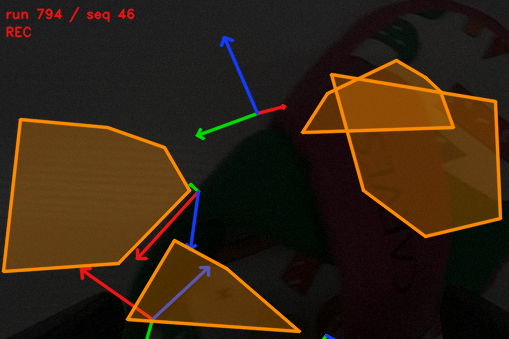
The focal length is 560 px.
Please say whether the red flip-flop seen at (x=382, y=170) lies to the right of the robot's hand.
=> Yes
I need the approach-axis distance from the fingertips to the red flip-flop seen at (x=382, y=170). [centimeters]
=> 3.4 centimeters
